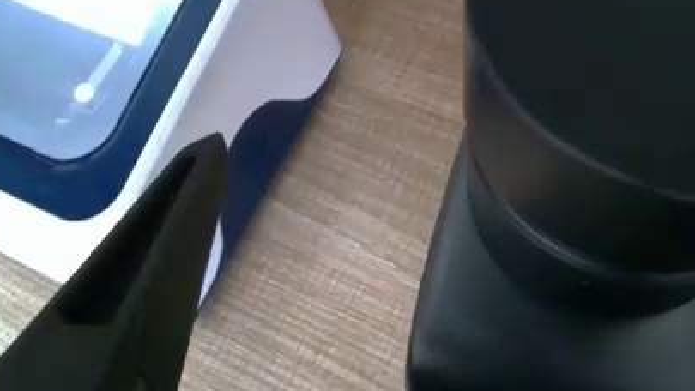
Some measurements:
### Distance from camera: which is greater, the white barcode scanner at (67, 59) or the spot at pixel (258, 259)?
the spot at pixel (258, 259)

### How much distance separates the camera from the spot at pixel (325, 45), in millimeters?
176 mm

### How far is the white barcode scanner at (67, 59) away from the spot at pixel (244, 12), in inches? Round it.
2 in

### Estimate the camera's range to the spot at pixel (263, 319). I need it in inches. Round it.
7 in

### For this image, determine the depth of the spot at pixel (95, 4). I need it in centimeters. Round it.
15 cm

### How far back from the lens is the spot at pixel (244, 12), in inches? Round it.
5 in

